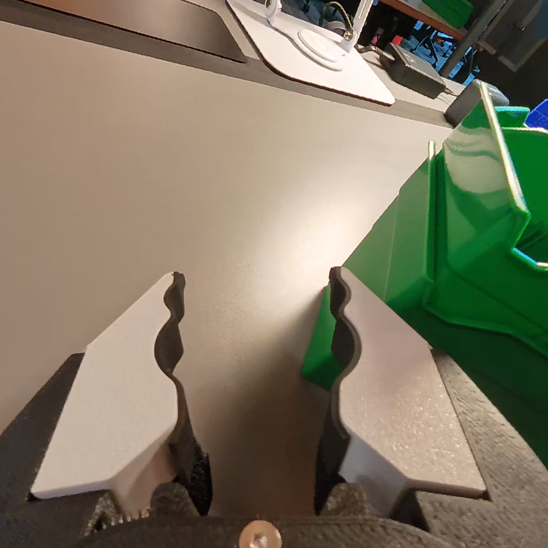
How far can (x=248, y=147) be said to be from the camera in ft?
0.977

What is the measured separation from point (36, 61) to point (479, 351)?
30.7cm

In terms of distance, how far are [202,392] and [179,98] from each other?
24.2cm

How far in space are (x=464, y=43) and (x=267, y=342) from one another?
2.704ft

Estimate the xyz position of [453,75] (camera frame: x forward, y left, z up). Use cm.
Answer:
(272.5, -127.4, 139.2)

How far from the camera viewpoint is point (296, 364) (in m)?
0.192

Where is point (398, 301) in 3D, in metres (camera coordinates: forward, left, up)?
(0.121, -0.042, -0.010)

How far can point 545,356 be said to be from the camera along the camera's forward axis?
0.112 metres

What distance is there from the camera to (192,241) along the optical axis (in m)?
0.210

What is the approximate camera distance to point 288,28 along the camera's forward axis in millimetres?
486

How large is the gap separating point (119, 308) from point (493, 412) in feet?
0.501

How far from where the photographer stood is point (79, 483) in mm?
57

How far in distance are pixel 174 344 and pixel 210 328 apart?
80 millimetres

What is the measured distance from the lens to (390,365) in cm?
8.6

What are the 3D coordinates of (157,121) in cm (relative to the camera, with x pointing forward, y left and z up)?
(26.3, 8.5, 10.8)

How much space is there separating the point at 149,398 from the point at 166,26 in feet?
1.280

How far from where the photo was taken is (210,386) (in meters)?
0.161

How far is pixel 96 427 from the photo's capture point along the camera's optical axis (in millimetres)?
67
